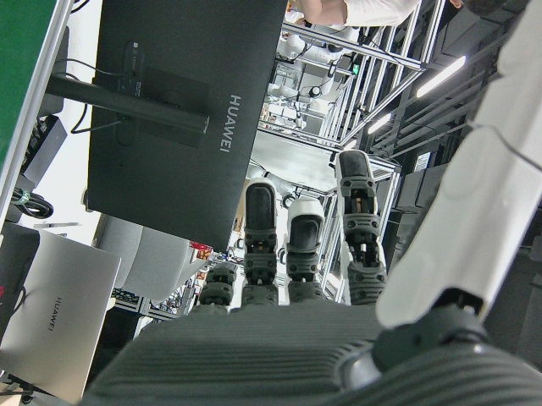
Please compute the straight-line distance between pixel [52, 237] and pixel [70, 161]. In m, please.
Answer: 0.195
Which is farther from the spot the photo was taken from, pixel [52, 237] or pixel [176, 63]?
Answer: pixel [52, 237]
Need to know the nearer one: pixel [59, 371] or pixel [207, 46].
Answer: pixel [207, 46]
